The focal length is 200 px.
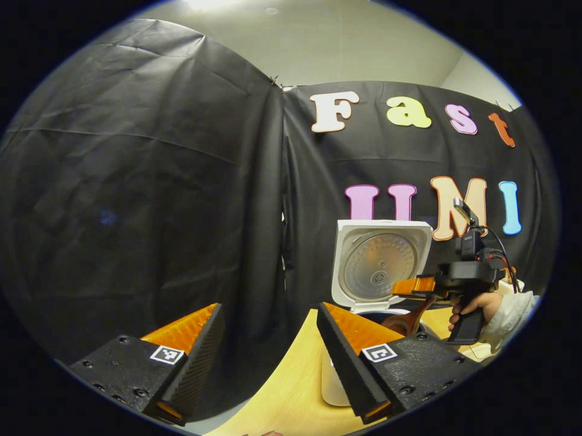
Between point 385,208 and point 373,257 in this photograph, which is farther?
point 385,208

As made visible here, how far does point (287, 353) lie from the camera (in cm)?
39.4

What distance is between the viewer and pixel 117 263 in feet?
0.789

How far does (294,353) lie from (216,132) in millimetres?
728

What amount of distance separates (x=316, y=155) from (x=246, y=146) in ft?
1.185

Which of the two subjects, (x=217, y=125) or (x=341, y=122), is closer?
(x=217, y=125)

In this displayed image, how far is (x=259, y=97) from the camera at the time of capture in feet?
2.310

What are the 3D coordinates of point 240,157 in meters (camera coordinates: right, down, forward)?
(-0.161, -0.230, 0.596)

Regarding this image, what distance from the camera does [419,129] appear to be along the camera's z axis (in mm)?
666

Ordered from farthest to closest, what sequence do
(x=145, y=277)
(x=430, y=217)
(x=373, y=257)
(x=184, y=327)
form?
(x=430, y=217) → (x=373, y=257) → (x=145, y=277) → (x=184, y=327)

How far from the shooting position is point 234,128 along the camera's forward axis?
1.815 ft

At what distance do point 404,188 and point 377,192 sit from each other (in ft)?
0.399

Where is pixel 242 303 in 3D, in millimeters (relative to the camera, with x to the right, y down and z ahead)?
(-174, 366, 649)

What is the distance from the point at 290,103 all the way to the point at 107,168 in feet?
3.299

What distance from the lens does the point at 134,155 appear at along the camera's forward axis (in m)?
0.262

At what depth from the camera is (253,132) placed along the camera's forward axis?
0.664 meters

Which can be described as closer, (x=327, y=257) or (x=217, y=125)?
(x=217, y=125)

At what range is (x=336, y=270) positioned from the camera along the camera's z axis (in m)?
0.407

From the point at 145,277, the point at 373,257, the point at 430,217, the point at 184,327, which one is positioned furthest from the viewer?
the point at 430,217

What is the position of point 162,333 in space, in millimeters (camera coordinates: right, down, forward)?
(-74, 80, 77)

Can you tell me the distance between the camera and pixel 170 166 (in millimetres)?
347

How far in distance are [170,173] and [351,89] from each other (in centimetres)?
101.6

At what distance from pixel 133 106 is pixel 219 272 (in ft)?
1.749
